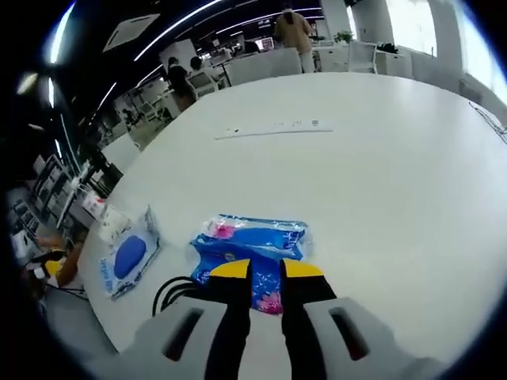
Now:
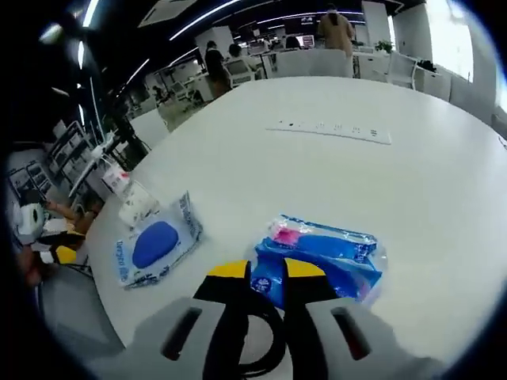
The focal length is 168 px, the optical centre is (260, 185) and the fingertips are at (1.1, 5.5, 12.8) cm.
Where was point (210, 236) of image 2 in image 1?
[168, 240]
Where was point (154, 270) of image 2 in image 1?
[131, 277]
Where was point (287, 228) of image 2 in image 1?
[225, 225]
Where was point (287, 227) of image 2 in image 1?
[224, 224]
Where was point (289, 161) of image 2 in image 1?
[235, 165]
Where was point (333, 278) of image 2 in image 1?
[258, 265]
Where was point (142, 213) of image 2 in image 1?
[118, 231]
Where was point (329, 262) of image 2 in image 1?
[252, 250]
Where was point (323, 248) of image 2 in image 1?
[253, 239]
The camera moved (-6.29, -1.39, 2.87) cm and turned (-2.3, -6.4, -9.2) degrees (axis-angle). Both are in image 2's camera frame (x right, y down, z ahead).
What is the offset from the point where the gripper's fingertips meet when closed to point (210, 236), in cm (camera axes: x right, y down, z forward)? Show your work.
In image 1: (168, 240)
Lens distortion: too large to triangulate
Depth by eye ≈ 23.0 cm
Right of the camera ≈ -7.3 cm
Down from the camera ≈ 7.4 cm
From the fingertips = (right, down, depth) − fingertips = (-7.3, 7.4, 23.0) − (1.1, 5.5, 12.8) = (-8.4, 1.9, 10.2) cm
Between the fingers? no
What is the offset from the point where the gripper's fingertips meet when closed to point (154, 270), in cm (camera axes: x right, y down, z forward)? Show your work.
In image 1: (131, 277)
Lens distortion: too large to triangulate
Depth by eye ≈ 19.9 cm
Right of the camera ≈ -16.6 cm
Down from the camera ≈ 13.3 cm
From the fingertips = (right, down, depth) − fingertips = (-16.6, 13.3, 19.9) − (1.1, 5.5, 12.8) = (-17.7, 7.8, 7.1) cm
Between the fingers? no
